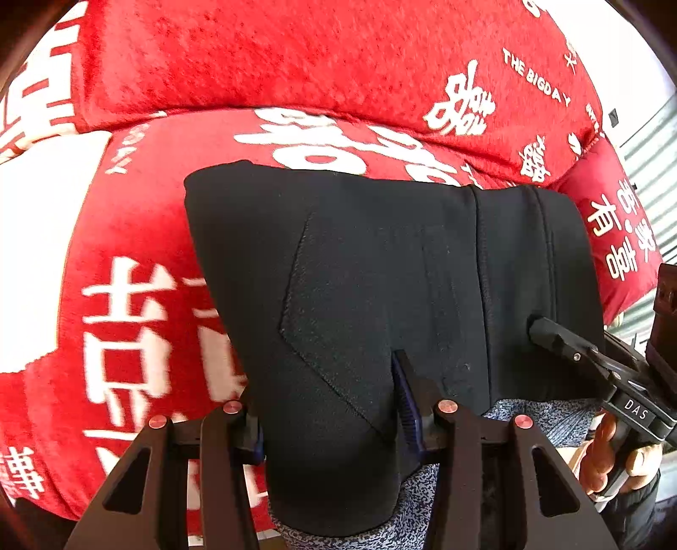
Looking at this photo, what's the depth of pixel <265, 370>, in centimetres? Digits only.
9.1
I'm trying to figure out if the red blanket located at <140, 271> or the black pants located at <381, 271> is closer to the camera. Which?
black pants
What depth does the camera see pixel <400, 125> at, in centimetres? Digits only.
41.4
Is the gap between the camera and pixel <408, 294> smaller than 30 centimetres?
yes
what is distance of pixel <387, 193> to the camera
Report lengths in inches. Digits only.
6.5
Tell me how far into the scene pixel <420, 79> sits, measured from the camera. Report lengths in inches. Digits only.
12.5
